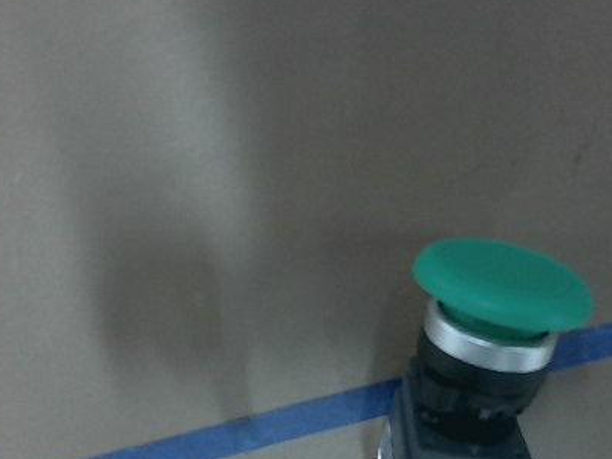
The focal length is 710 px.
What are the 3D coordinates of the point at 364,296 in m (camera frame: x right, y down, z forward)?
(0.015, 0.017, 0.179)

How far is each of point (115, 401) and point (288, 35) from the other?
102 mm

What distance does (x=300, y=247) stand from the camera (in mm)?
176

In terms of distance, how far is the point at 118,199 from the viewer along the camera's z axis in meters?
0.17

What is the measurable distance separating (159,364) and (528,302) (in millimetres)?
95

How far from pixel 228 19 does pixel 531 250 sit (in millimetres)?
91

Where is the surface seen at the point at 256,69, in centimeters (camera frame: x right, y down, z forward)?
(-1.1, -3.6, 16.7)

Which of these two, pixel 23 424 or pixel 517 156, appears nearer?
pixel 517 156

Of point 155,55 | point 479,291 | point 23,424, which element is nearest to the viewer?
point 479,291

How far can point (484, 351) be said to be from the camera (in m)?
0.15

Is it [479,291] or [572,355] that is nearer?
[479,291]

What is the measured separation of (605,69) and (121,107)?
0.11 metres

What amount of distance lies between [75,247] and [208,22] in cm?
6.2

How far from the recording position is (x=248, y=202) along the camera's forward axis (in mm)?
174

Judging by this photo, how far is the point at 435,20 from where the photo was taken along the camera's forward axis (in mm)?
163

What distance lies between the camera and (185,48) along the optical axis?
0.547ft

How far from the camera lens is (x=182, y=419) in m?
0.19

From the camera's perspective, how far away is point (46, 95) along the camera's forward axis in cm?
17.0

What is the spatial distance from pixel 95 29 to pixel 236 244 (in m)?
0.06

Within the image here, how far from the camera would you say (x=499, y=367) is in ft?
0.49

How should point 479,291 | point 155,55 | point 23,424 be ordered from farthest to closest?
point 23,424 > point 155,55 > point 479,291

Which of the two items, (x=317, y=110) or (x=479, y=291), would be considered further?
(x=317, y=110)

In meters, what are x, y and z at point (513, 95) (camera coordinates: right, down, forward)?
(0.049, -0.032, 0.166)
